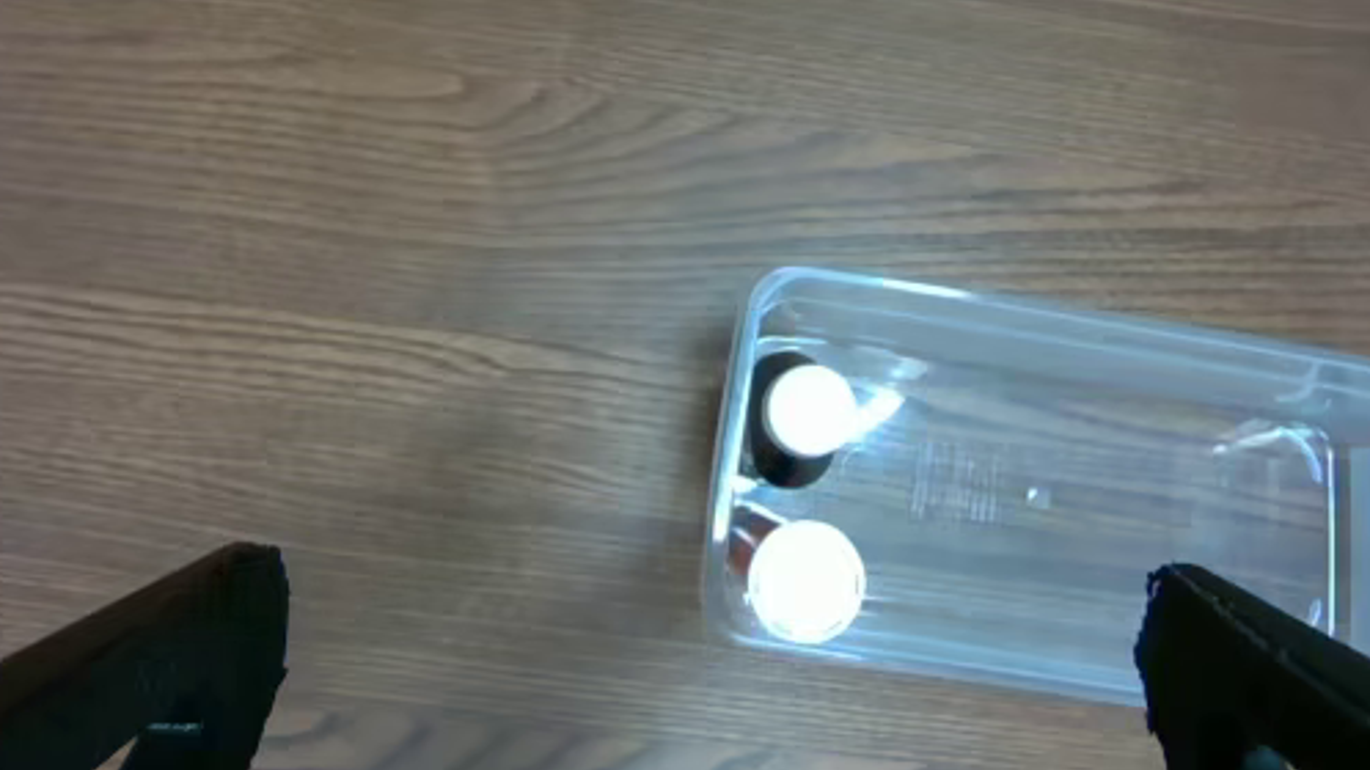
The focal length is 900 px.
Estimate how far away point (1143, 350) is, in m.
0.370
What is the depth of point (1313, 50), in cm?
47.9
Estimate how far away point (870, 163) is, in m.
0.439
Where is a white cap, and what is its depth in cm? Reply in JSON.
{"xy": [807, 570], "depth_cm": 25.8}
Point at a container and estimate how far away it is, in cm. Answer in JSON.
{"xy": [1082, 446], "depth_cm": 42.0}
